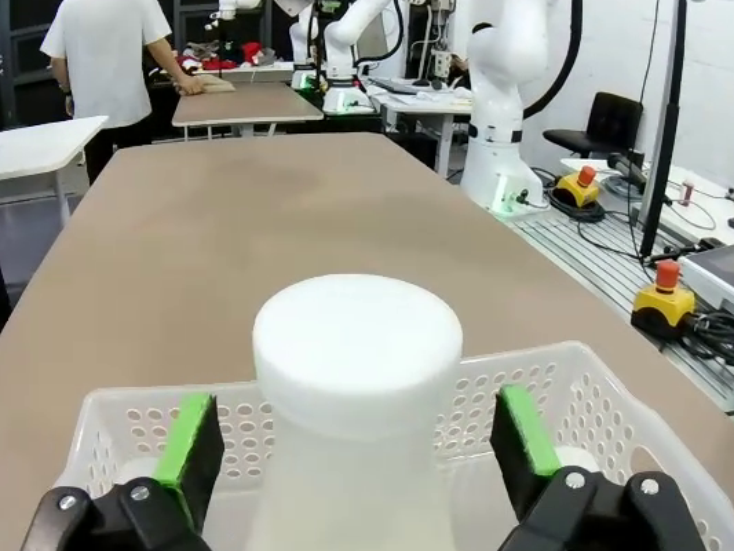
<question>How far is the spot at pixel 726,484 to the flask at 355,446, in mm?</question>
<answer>315 mm</answer>
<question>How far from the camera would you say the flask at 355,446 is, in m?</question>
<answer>0.108 m</answer>
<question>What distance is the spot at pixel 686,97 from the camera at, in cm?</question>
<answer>243.6 cm</answer>
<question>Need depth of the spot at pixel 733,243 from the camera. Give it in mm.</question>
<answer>898 mm</answer>
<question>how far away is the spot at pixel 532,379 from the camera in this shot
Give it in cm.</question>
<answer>28.6 cm</answer>
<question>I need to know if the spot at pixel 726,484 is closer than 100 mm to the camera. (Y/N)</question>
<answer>N</answer>
